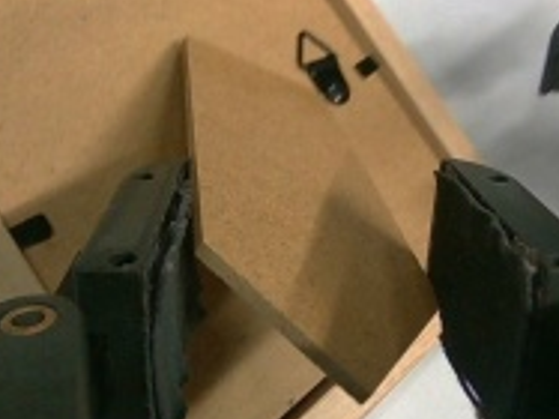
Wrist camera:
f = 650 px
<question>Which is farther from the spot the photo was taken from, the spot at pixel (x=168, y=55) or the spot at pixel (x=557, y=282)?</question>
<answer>the spot at pixel (x=168, y=55)</answer>
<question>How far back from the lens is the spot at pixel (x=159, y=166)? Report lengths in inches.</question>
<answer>3.8 inches</answer>
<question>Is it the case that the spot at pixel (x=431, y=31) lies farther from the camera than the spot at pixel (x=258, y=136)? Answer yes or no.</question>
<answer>yes</answer>
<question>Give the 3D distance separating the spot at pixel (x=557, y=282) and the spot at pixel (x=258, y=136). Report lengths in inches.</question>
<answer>2.1 inches</answer>
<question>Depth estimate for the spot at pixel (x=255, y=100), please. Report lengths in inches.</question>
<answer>4.8 inches</answer>
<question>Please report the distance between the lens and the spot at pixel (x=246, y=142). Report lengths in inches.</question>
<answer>4.1 inches</answer>
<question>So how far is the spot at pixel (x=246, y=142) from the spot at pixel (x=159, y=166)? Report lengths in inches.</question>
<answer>0.6 inches</answer>
